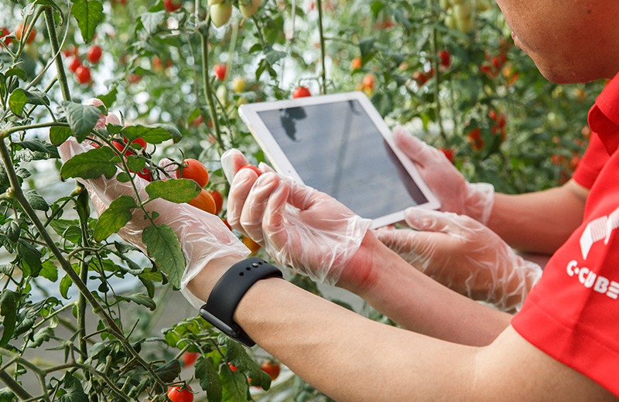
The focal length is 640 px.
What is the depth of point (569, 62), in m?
0.54
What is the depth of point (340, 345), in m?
0.52
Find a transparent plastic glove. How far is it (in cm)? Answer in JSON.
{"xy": [178, 216], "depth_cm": 57.0}
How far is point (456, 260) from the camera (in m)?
0.79
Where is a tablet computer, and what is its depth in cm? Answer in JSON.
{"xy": [340, 153], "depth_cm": 75.4}
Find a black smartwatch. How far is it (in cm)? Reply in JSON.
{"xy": [234, 294], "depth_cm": 53.2}
